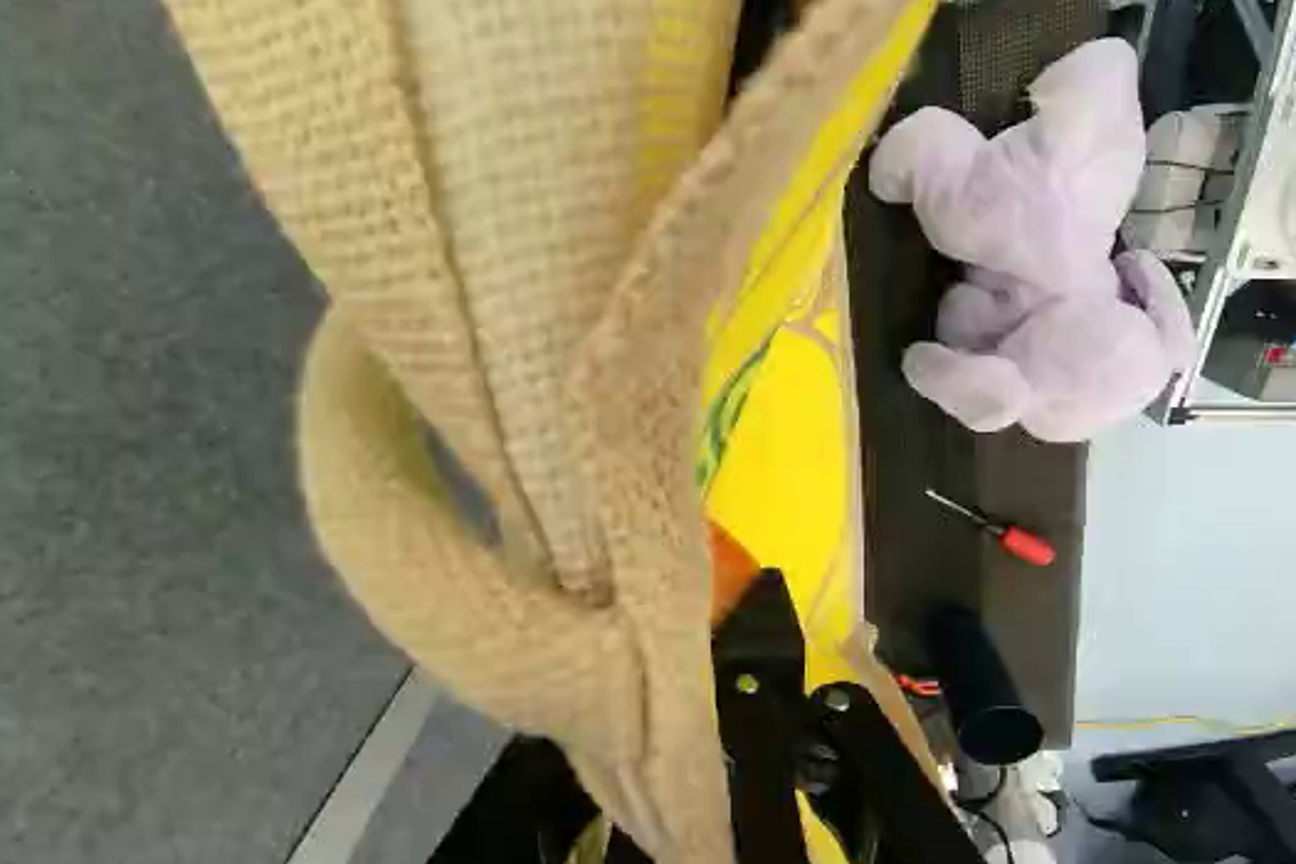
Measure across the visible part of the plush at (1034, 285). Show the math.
Actual size ≈ 24.0 cm
Endpoints: (1002, 131), (1067, 440)
Apparent size = √((1067 - 1002)² + (440 - 131)²) = 316 px
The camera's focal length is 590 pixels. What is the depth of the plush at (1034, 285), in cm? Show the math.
Distance from the camera = focal length · actual size / apparent size = 590 · 24.0 / 316 = 44.8 cm
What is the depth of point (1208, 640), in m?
1.550
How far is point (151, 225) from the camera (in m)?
0.325
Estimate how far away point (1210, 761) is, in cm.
169.8
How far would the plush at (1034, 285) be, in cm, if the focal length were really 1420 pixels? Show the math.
Distance from the camera = focal length · actual size / apparent size = 1420 · 24.0 / 316 = 107.8 cm
